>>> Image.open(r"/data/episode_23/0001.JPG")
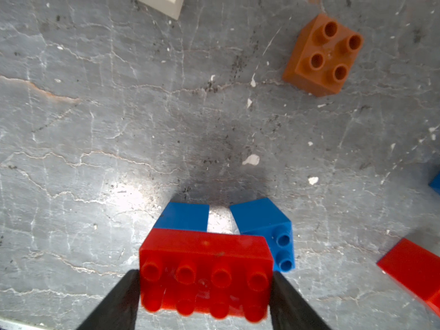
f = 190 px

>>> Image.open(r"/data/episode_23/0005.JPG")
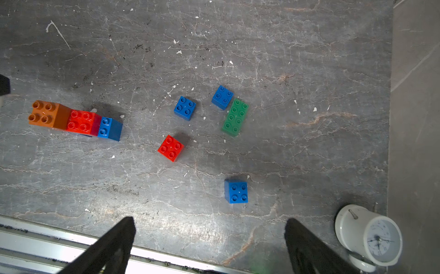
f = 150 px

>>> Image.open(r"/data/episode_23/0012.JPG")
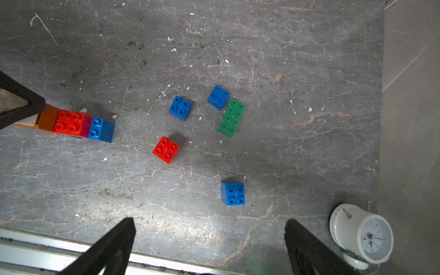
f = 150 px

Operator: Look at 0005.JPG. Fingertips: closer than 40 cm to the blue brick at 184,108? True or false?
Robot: true
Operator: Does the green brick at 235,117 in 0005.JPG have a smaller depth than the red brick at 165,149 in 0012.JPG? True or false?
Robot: false
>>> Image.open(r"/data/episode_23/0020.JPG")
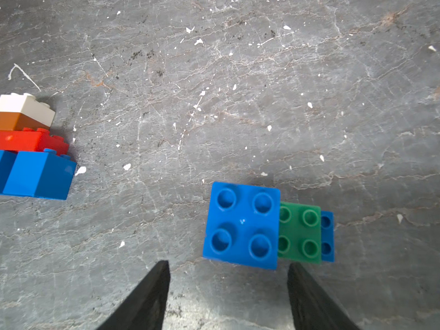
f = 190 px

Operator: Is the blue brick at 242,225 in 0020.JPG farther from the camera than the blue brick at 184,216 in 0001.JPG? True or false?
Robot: false
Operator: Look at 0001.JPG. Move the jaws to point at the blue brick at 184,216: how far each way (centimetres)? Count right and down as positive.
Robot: -1.5, -0.5
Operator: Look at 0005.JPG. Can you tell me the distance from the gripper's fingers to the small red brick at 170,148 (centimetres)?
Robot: 17.9
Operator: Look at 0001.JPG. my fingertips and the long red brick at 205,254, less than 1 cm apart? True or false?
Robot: false
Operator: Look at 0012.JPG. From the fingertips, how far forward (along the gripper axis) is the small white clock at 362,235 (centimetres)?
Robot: 10.7
